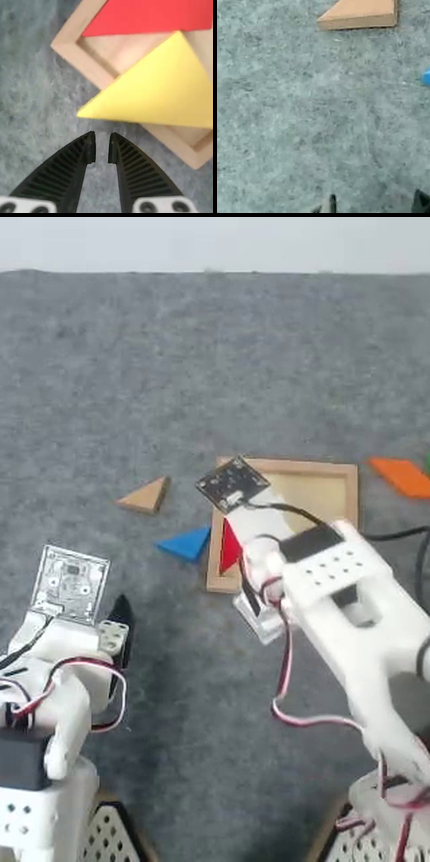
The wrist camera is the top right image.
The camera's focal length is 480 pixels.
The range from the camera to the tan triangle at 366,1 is 8.1 in.
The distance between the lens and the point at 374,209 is 6.8 in.
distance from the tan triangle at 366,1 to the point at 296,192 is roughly 3.4 in
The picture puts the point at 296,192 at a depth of 7.1 in.
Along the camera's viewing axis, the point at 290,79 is 8.2 in out.
